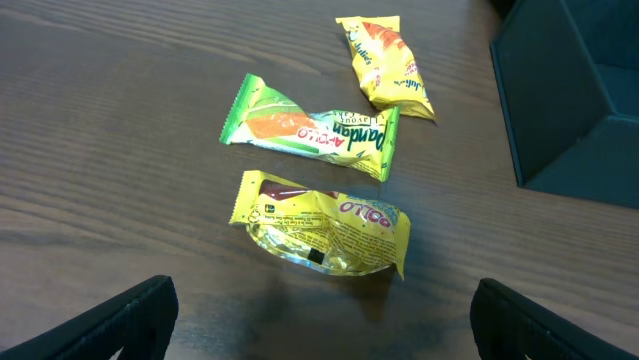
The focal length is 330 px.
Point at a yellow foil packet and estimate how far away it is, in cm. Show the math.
Location: (337, 233)
Opposite edges: (234, 207), (406, 250)
Apparent span = √((406 − 234)² + (250 − 207)²) = 177 px
Real span ≈ 10.3 cm
Depth = focal length × real span / apparent span = 330 × 10.3 / 177 = 19.2 cm
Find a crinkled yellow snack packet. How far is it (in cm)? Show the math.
Location: (391, 83)
Opposite edges: (358, 79), (415, 58)
Apparent span = √((415 − 358)² + (79 − 58)²) = 61 px
Real span ≈ 4.8 cm
Depth = focal length × real span / apparent span = 330 × 4.8 / 61 = 26.0 cm
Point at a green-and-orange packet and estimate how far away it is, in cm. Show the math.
Location: (344, 138)
Opposite edges: (231, 106), (394, 145)
Apparent span = √((394 − 231)² + (145 − 106)²) = 168 px
Real span ≈ 12.0 cm
Depth = focal length × real span / apparent span = 330 × 12.0 / 168 = 23.6 cm
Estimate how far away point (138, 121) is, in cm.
24.2
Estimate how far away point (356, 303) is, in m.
0.19
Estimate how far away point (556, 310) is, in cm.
19.7
